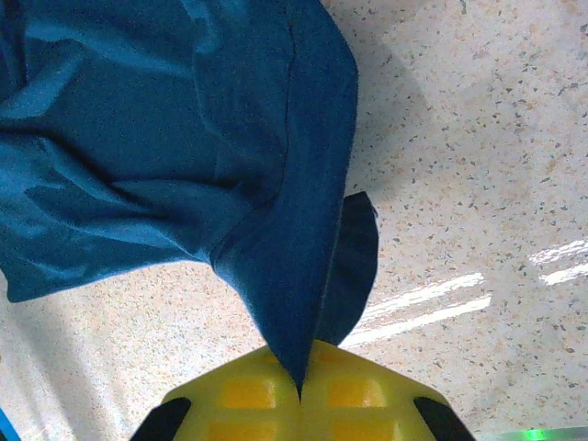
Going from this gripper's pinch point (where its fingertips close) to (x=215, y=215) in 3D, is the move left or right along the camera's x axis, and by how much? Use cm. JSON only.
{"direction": "left", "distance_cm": 5.9}

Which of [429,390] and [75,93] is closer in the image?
[429,390]

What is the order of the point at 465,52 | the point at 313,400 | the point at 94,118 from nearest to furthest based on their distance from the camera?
the point at 313,400, the point at 465,52, the point at 94,118

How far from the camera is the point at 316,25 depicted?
0.209 metres

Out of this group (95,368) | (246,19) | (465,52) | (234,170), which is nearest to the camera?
(465,52)

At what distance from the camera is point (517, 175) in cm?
19.1

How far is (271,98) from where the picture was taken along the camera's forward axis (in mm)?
229

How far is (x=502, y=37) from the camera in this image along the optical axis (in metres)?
0.176

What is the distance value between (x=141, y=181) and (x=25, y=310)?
357 mm

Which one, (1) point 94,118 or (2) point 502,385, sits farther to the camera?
(1) point 94,118

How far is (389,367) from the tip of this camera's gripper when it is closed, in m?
0.195

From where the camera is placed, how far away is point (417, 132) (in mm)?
206

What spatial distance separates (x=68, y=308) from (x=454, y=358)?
43.5cm

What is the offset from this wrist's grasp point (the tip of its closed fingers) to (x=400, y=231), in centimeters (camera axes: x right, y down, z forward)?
(6.5, -3.0, 13.5)

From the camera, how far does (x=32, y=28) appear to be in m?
0.293

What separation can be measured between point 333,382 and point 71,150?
327 millimetres

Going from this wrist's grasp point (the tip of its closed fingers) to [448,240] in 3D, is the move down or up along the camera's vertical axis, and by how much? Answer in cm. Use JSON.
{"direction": "up", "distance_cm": 2.5}

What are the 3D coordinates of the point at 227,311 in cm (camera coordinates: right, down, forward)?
(-6.0, 7.8, 31.8)

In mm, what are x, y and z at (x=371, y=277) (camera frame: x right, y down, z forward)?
(49, 34, 232)

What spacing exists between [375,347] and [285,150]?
0.156 m

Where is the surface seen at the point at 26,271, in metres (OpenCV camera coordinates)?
(-0.296, 0.052, 0.391)

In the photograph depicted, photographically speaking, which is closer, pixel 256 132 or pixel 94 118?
pixel 256 132

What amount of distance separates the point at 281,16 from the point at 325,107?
6.1cm

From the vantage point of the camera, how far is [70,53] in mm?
283

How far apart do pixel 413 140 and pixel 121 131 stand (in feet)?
0.734

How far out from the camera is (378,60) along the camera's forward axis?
0.667ft

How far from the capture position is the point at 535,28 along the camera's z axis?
0.169 meters
